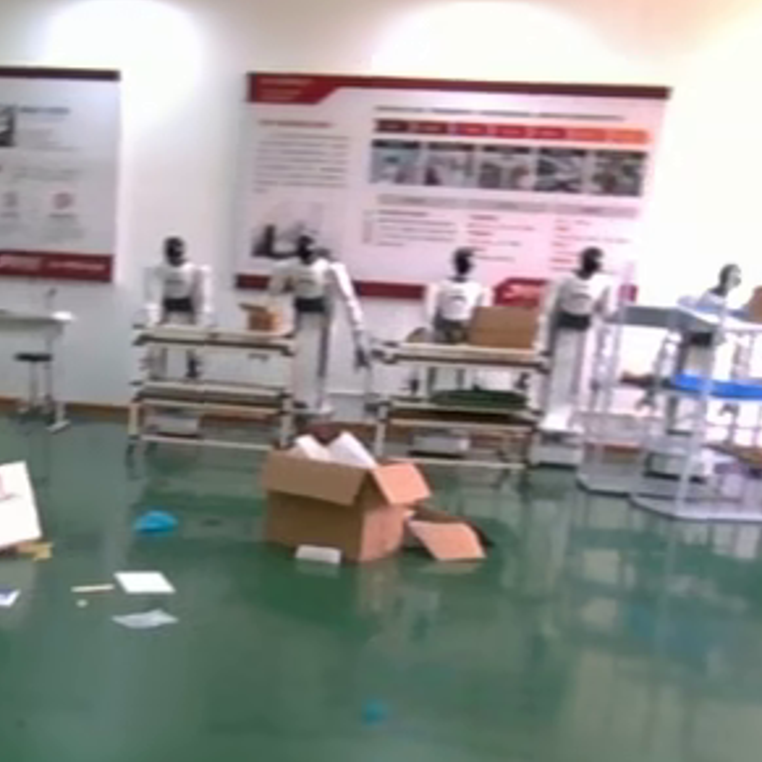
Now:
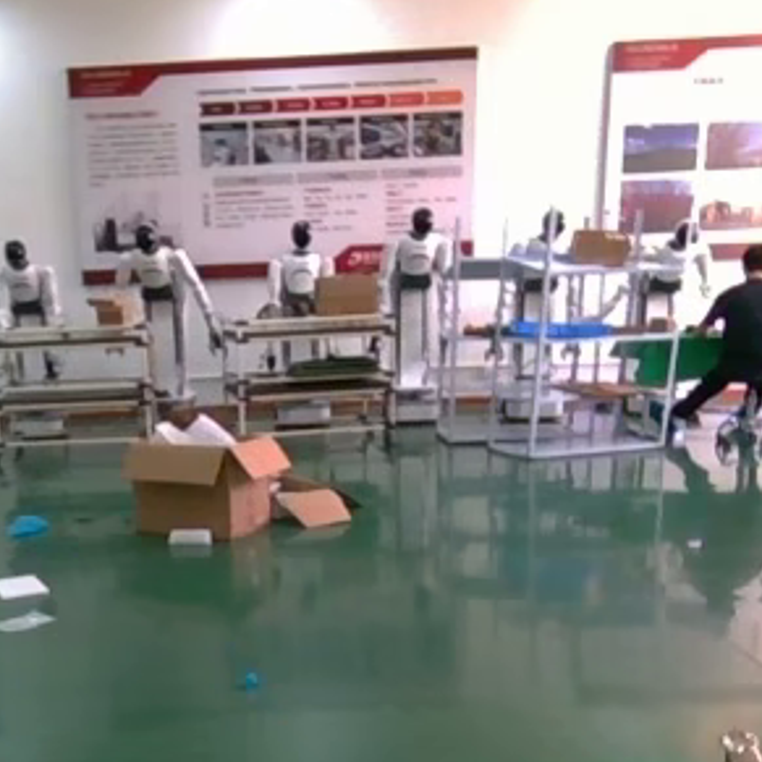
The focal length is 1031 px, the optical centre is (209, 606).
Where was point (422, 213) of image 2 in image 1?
[592, 252]
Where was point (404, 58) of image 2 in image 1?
[592, 93]
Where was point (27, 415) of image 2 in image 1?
[164, 410]
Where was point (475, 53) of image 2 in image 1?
[667, 94]
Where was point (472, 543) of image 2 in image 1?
[599, 596]
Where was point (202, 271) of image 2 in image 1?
[357, 287]
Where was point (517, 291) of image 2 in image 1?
[681, 343]
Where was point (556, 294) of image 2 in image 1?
[721, 350]
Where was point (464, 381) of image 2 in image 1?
[613, 428]
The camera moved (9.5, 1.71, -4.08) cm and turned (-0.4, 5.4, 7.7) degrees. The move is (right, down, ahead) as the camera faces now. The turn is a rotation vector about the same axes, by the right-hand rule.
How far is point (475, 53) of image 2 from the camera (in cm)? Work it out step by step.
Match in image 1: (667, 94)
Lens distortion: too large to triangulate
Estimated depth ≈ 672.5 cm
